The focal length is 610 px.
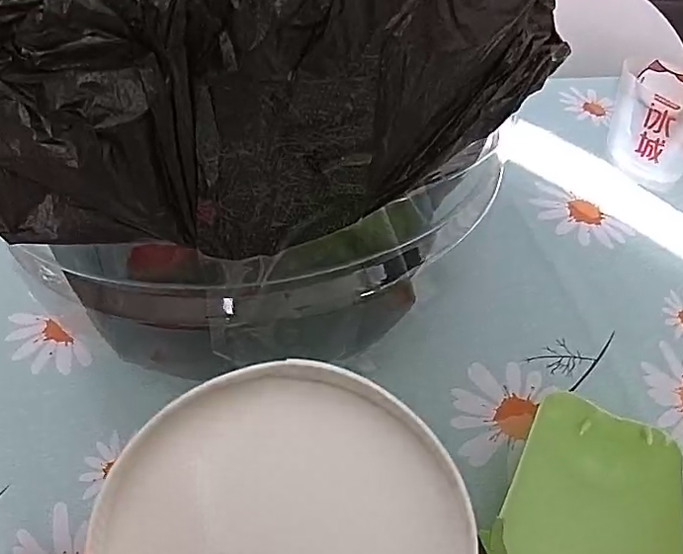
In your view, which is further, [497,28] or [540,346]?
[540,346]

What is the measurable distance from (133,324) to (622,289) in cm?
25.3

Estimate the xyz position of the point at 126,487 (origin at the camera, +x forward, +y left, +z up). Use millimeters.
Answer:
(78, 30, -29)

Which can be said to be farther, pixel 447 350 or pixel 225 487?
pixel 447 350

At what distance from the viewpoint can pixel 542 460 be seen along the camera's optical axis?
0.675 ft

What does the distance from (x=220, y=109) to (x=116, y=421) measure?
174 millimetres

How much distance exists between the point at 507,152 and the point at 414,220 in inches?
8.49

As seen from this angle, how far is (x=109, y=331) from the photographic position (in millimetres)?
215

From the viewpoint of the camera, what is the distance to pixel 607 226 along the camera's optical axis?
1.141ft

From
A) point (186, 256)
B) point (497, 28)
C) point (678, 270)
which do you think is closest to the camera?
point (497, 28)

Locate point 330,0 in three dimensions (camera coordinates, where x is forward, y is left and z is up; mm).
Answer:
(122, 2, 60)

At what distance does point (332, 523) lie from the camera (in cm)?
7.6

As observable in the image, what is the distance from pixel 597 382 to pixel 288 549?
0.240 meters

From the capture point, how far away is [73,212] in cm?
13.9

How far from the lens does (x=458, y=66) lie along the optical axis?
0.144 metres

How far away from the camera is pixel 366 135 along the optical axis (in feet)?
0.494

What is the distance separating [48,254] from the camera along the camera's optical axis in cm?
19.6
